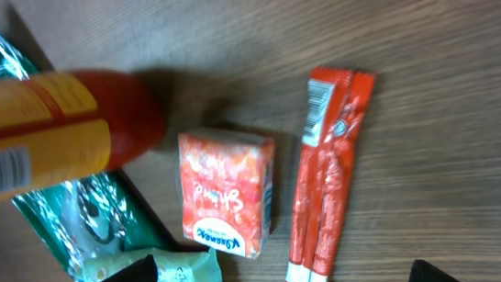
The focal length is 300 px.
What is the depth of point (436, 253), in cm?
16.6
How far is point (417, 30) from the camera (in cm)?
13.7
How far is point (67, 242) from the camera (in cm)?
27.3
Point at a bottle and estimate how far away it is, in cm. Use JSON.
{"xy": [78, 119], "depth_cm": 14.6}
